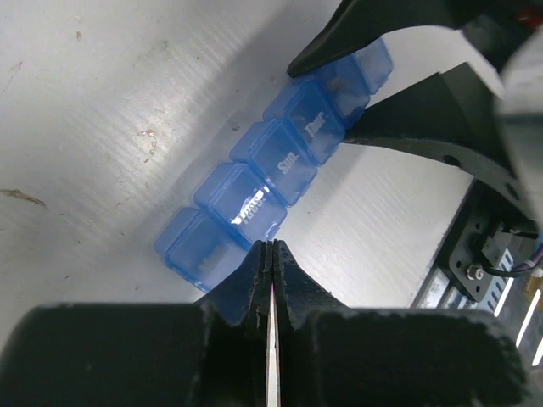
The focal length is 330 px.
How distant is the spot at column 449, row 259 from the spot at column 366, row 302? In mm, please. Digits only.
86
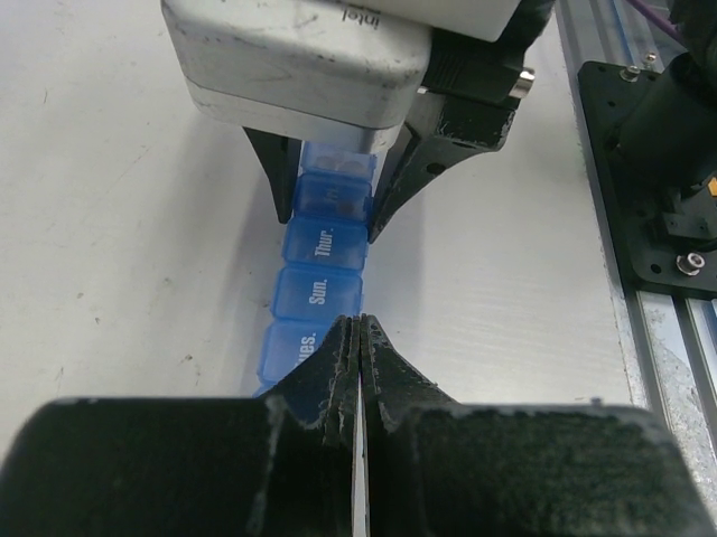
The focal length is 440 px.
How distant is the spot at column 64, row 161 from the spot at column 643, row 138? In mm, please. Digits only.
339
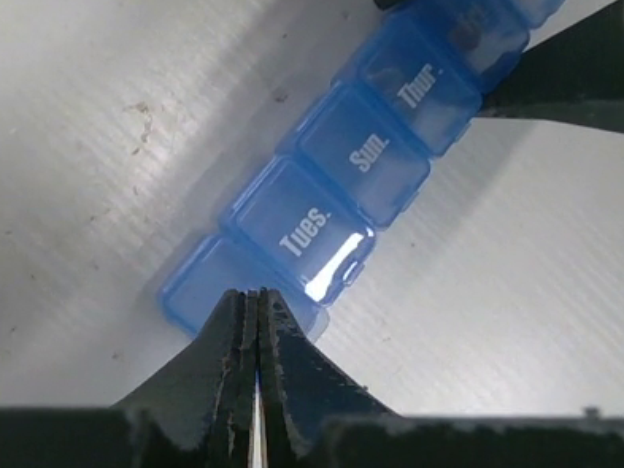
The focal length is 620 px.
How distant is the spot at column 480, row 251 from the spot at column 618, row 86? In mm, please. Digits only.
82
